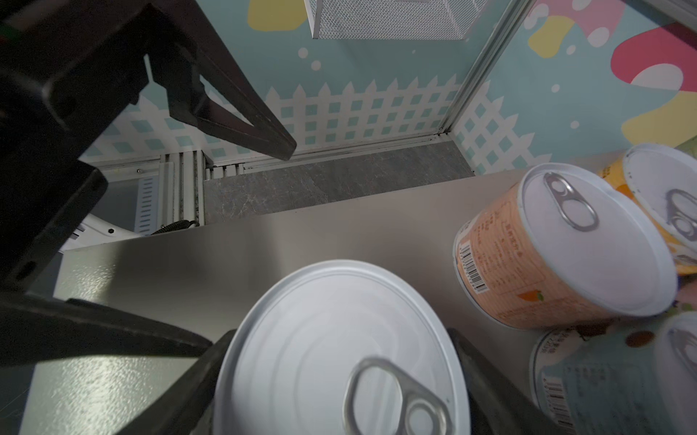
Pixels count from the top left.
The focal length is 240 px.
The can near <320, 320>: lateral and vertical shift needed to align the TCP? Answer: 0.6cm left; 1.8cm up
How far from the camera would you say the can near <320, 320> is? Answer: 8.3cm
